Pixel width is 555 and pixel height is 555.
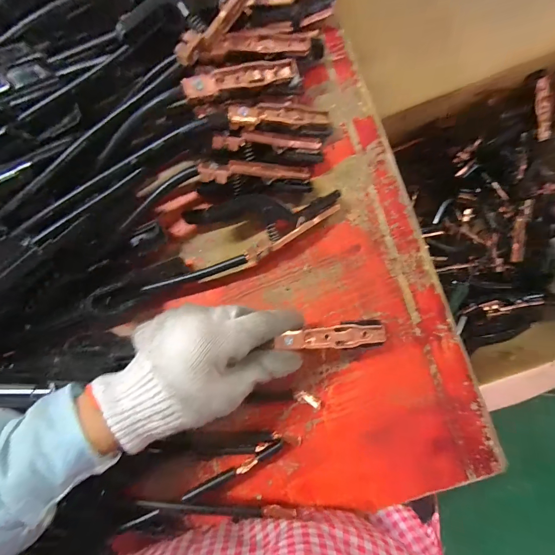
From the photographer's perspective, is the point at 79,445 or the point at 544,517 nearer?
the point at 79,445

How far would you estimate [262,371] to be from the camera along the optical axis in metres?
0.227

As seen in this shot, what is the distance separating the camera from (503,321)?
54.6 cm

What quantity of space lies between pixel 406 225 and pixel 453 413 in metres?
0.173

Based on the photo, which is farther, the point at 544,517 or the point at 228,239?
the point at 544,517

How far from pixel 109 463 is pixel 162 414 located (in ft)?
0.163

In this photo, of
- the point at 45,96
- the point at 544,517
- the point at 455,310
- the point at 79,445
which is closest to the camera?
the point at 79,445

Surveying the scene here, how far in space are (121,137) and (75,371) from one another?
0.199 meters

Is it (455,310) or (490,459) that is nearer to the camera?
(490,459)

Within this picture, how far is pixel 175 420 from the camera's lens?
203 millimetres

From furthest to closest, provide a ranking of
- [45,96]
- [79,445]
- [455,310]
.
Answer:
[455,310]
[45,96]
[79,445]

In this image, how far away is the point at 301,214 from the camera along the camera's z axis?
27.9 cm

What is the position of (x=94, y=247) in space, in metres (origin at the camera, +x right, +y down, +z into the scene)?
(-0.154, -0.025, 0.264)

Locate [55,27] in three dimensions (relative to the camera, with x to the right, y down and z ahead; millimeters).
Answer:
(-206, -232, 291)

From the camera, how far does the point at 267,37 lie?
0.270 meters

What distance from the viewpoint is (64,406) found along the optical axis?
0.670ft

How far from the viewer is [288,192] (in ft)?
0.989

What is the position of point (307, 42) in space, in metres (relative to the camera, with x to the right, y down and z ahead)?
(0.026, -0.203, 0.272)

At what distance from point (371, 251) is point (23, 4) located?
37.7 centimetres

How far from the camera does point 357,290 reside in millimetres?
291

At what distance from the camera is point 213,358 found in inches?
7.86

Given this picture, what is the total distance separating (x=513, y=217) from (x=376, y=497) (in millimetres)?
461

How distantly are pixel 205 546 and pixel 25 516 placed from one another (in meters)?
0.111
